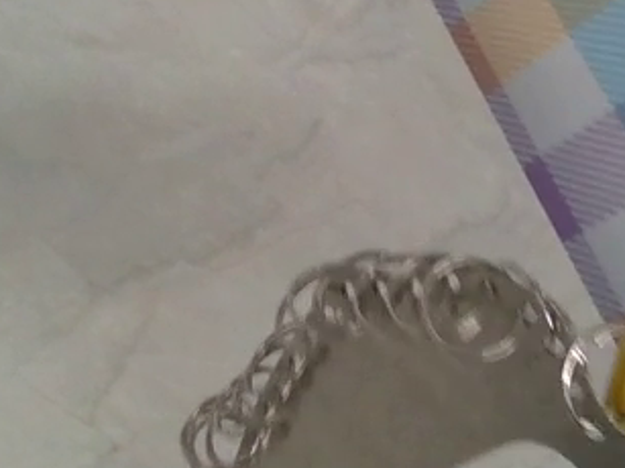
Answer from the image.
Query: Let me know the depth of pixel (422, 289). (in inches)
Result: 7.1 inches.
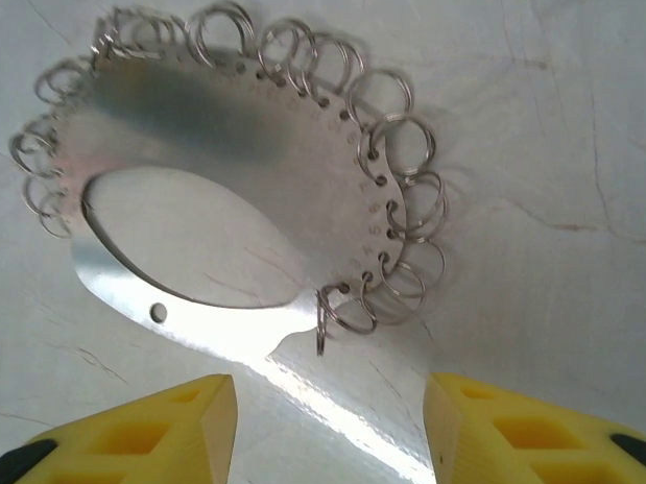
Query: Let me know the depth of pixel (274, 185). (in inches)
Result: 6.4 inches.
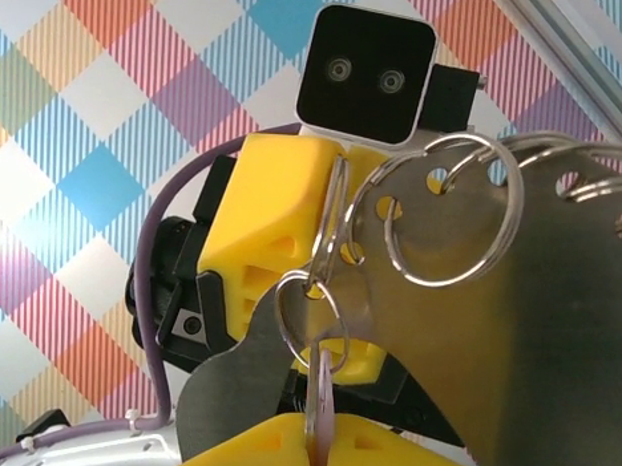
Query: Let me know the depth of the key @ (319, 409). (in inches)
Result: 3.3 inches.
